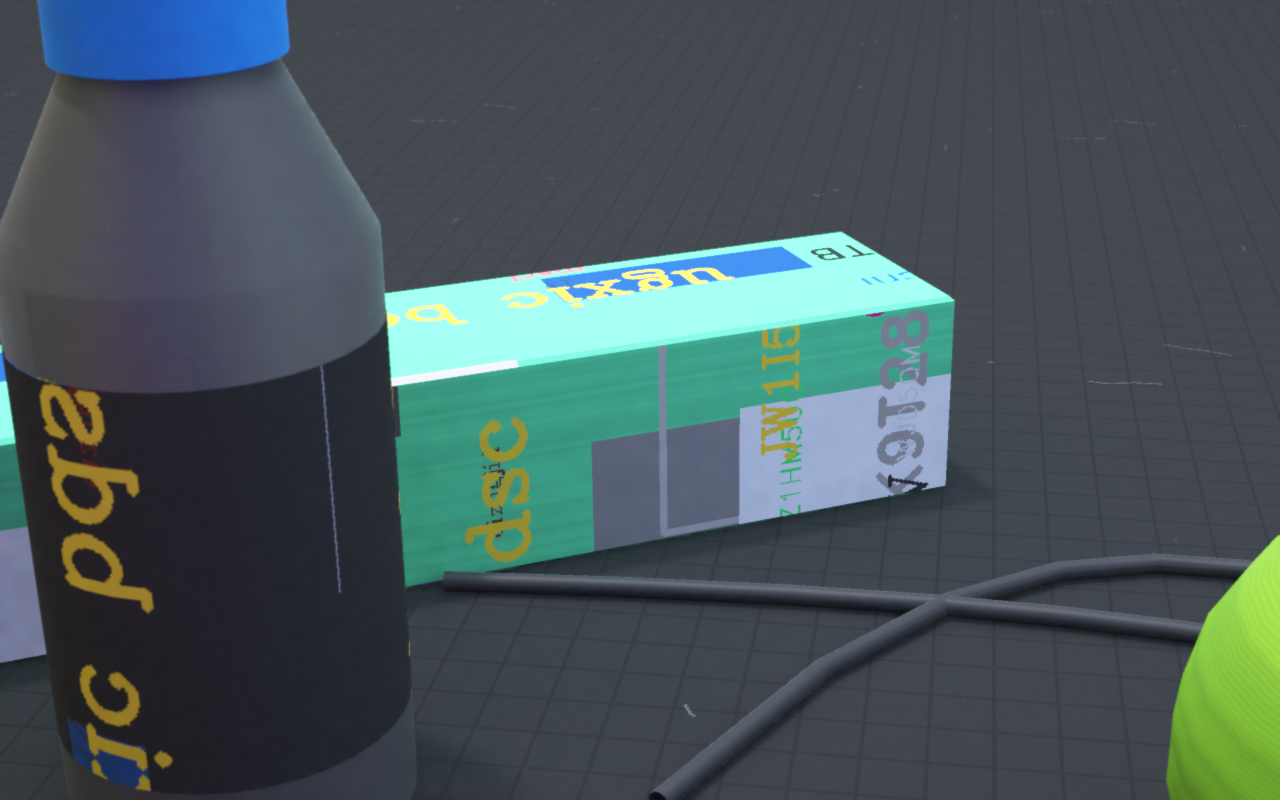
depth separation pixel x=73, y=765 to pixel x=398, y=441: 6.5 cm.
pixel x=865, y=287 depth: 36.7 cm.
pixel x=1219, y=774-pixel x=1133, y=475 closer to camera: Pixel x=1219, y=774.
